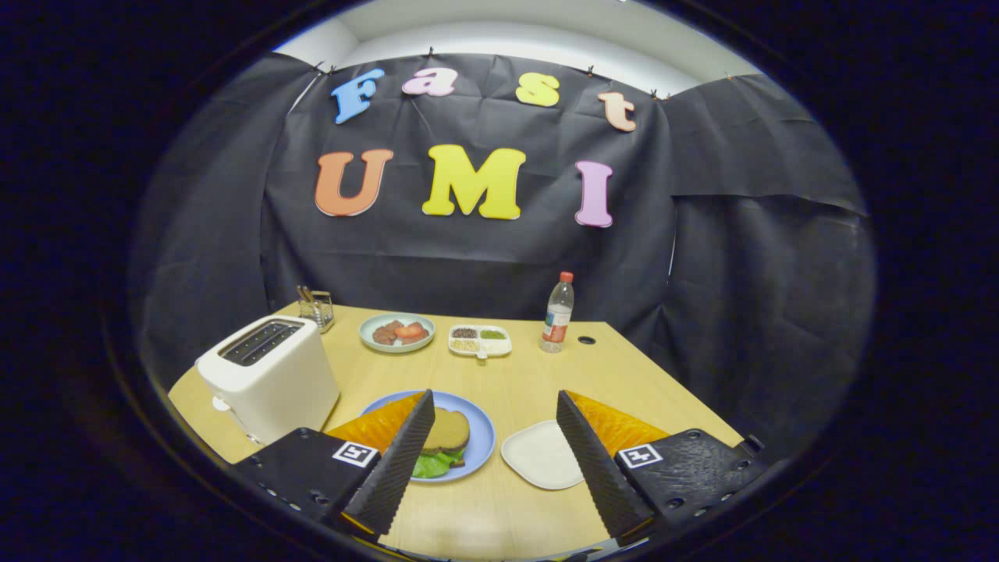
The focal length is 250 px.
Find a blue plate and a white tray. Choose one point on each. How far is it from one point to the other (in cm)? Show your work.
Blue plate: pixel (480, 447), depth ≈ 27.8 cm
White tray: pixel (494, 348), depth ≈ 59.7 cm
Gap across the image ≈ 8.4 cm
Depth gap = 59.7 − 27.8 = 31.9 cm
Total distance = √(gap across the image² + depth gap²) = √(8.4² + 31.9²) = 33.0 cm
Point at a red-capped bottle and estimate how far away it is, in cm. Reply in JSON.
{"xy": [559, 301], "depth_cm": 60.1}
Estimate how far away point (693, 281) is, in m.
0.83
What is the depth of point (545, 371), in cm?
53.7
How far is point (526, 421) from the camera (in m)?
0.36
